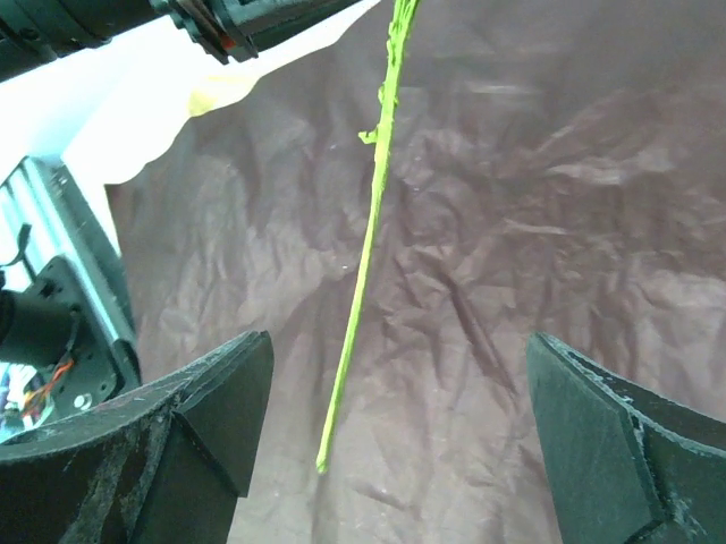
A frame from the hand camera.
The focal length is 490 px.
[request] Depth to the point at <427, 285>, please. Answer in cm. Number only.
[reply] 32.1
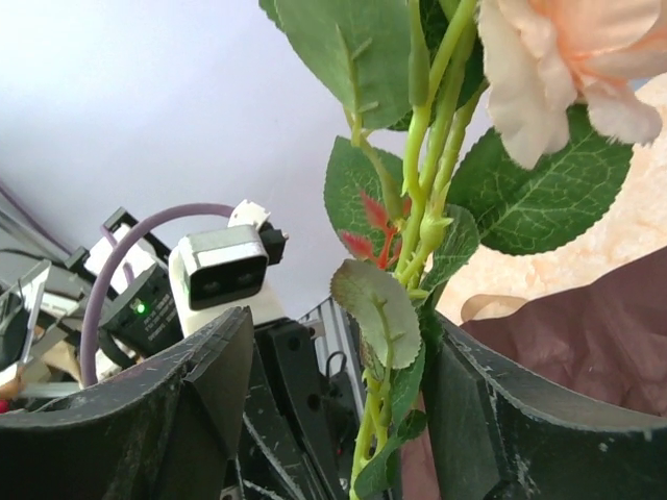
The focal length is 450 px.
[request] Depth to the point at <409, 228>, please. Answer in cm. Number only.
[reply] 11.1
